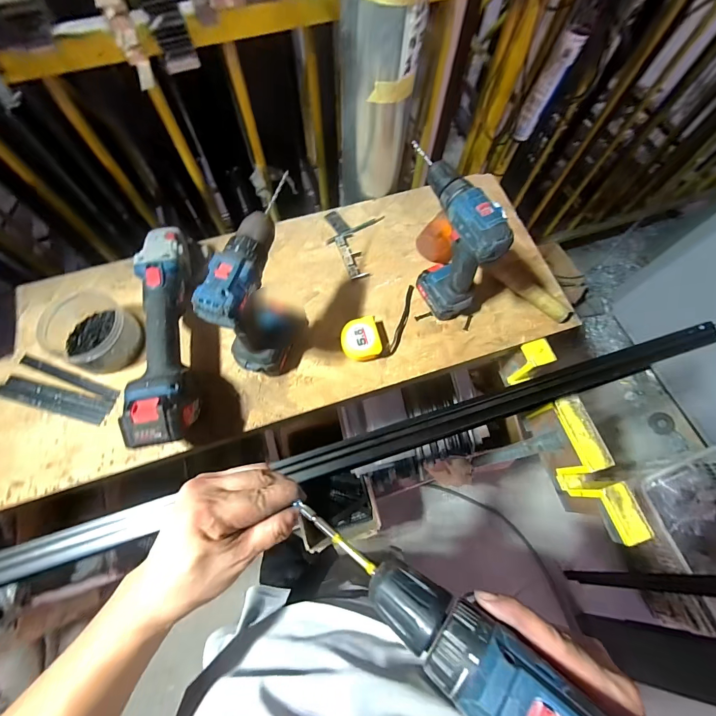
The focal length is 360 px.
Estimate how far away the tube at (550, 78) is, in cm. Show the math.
Endpoints: (577, 32), (515, 141)
Physical span ≈ 27.7 cm
Span in pixels = √((577 - 515)² + (141 - 32)²) = 125 px
Distance = focal length · physical span / span in pixels = 360 · 27.7 / 125 = 79.8 cm
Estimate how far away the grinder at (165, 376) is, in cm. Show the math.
Endpoints: (168, 226), (158, 445)
Physical span ≈ 33.1 cm
Span in pixels = √((168 - 158)² + (445 - 226)²) = 219 px
Distance = focal length · physical span / span in pixels = 360 · 33.1 / 219 = 54.4 cm
